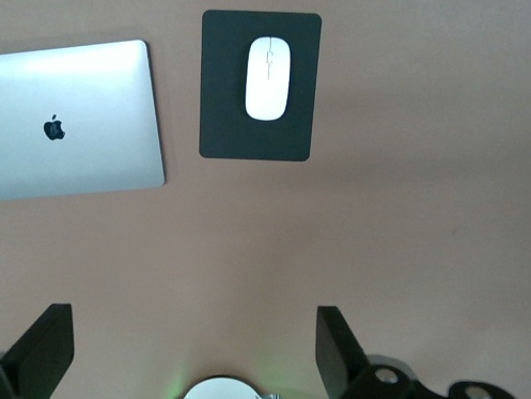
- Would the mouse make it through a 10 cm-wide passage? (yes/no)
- Yes
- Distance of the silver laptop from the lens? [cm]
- 60.2 cm
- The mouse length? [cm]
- 11.3 cm
